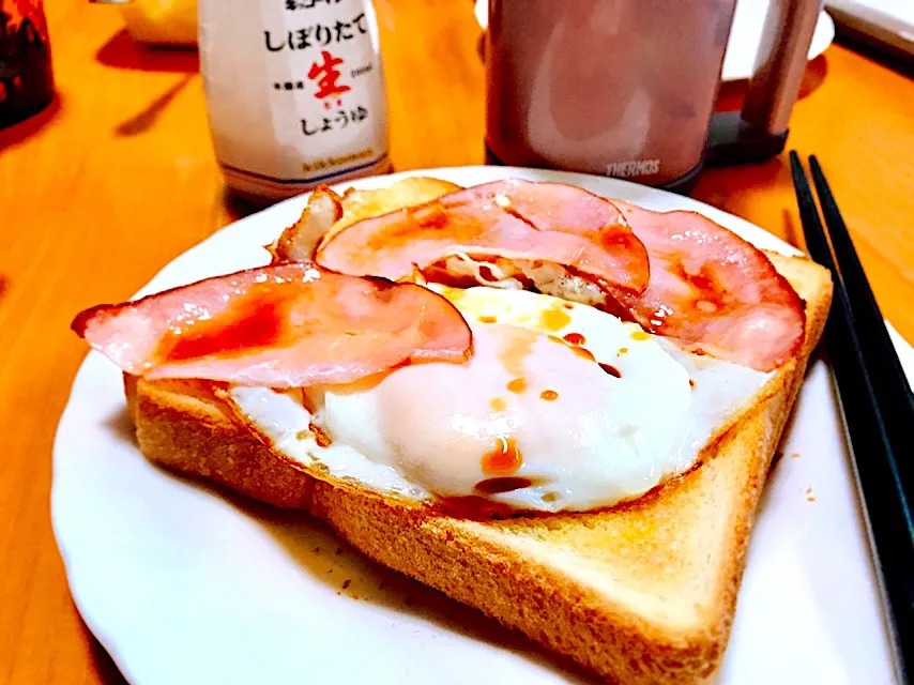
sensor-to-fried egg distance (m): 0.20
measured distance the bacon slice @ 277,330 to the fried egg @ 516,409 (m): 0.05
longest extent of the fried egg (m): 0.10
